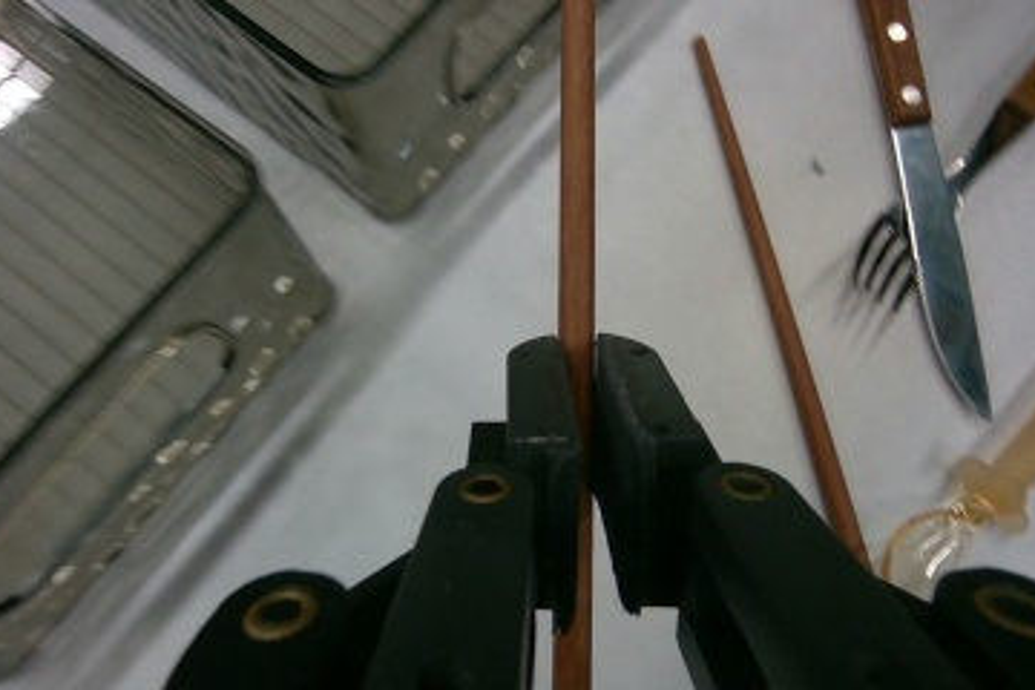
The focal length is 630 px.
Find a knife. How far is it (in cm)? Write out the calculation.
Location: (930, 199)
Opposite edges: (908, 213), (956, 203)
Span in pixels = √((956 - 908)² + (213 - 203)²) = 49 px
Real span ≈ 1.7 cm
Distance = focal length · real span / span in pixels = 630 · 1.7 / 49 = 21.9 cm
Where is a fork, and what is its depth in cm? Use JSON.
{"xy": [884, 254], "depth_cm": 21.8}
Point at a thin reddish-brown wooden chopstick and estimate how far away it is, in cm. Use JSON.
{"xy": [806, 409], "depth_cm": 20.3}
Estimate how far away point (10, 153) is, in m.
0.217
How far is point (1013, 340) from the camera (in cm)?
21.3
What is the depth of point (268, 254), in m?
0.154
